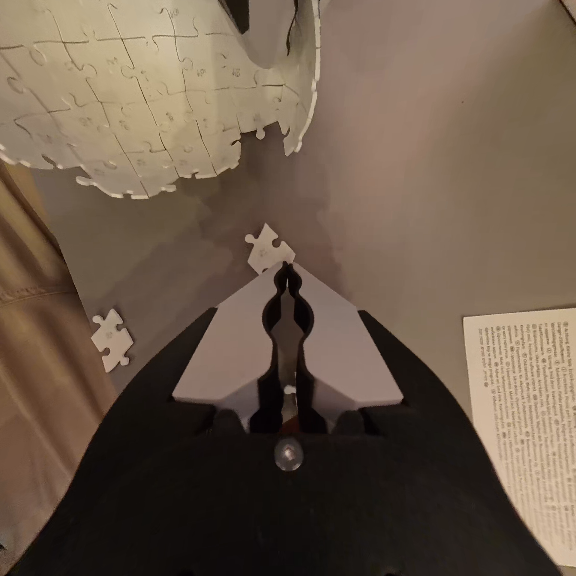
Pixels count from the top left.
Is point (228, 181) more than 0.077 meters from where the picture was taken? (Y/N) Y
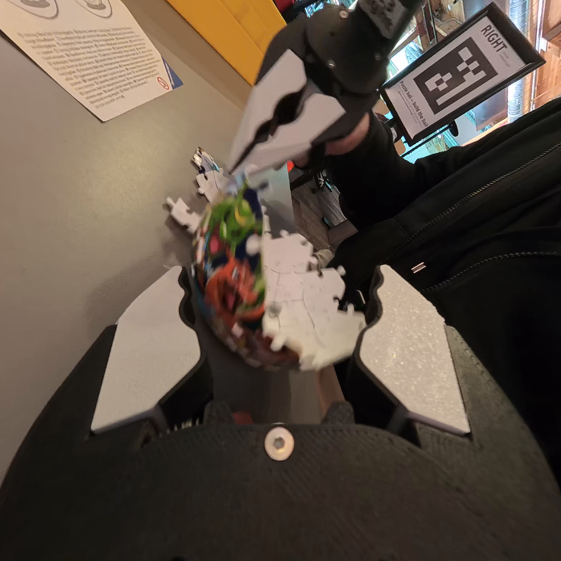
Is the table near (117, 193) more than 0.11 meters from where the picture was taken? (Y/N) Y
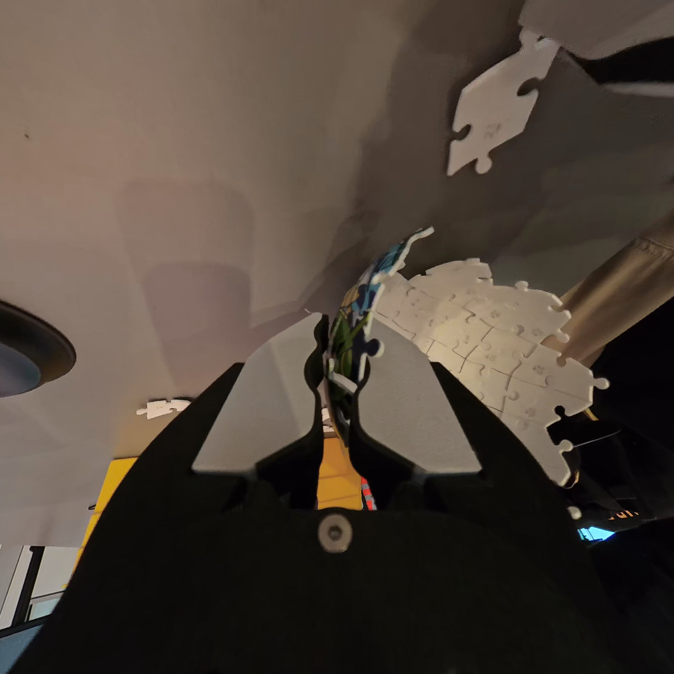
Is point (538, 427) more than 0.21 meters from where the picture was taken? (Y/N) N
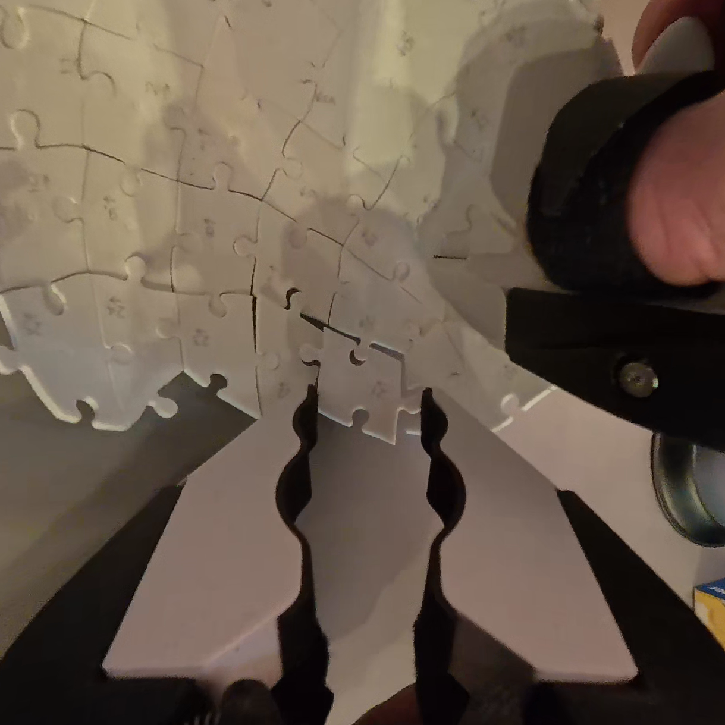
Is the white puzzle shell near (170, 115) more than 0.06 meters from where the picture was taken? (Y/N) Y
